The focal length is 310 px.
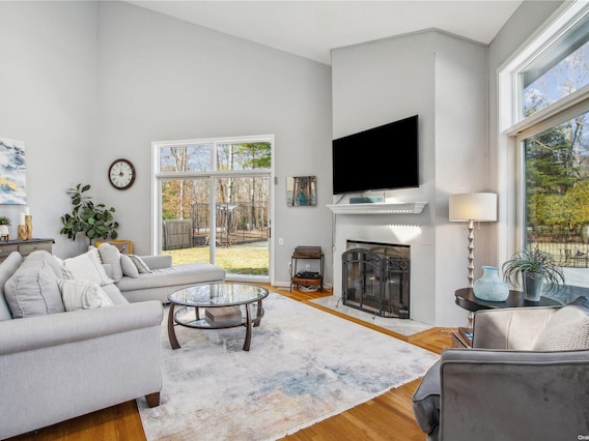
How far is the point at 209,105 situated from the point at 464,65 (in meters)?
3.91

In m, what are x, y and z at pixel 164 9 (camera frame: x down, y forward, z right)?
(-3.65, 5.29, -2.26)

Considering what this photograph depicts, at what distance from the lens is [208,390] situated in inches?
82.0

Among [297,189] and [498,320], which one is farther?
[297,189]

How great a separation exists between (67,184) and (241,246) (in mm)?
3185

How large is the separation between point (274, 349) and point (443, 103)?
3.11 meters

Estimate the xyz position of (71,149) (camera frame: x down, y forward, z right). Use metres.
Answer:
(-1.24, 5.28, -3.91)

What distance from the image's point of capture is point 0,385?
4.76 ft

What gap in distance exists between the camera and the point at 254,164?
542 centimetres

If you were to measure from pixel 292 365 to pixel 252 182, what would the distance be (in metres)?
3.63

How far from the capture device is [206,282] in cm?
411

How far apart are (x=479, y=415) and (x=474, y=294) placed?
1609 millimetres

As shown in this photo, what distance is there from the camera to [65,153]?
5188 mm

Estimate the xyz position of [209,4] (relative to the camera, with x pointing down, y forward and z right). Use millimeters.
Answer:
(-3189, 4533, -1255)

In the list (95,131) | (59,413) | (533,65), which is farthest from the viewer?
(95,131)

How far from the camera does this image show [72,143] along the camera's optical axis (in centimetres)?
529

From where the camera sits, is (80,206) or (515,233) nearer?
(515,233)

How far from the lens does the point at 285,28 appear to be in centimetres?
439

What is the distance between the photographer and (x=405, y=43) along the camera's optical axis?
146 inches

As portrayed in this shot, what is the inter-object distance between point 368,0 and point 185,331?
13.1ft

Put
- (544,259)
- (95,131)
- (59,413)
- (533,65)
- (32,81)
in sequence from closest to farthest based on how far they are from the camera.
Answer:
(59,413) → (544,259) → (533,65) → (32,81) → (95,131)

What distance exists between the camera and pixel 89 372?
166cm

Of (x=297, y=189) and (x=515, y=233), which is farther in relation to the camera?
(x=297, y=189)
